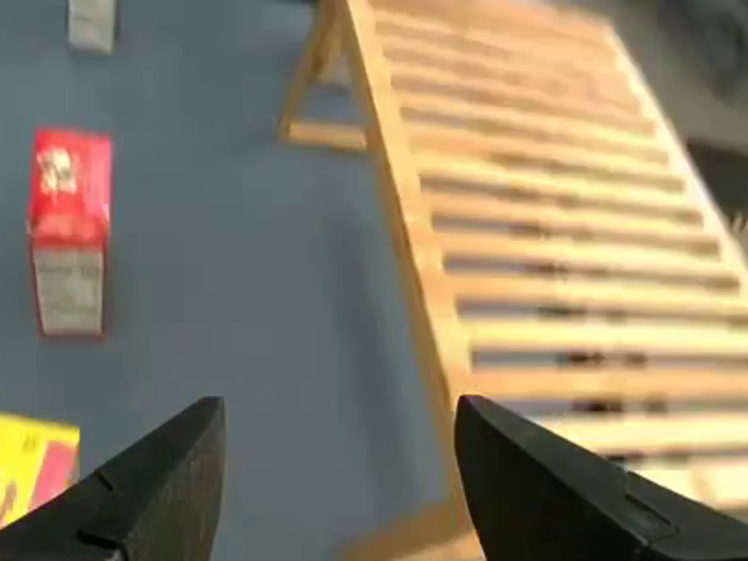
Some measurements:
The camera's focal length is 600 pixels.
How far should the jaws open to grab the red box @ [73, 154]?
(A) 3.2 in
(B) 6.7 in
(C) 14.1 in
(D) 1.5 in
(D) 1.5 in

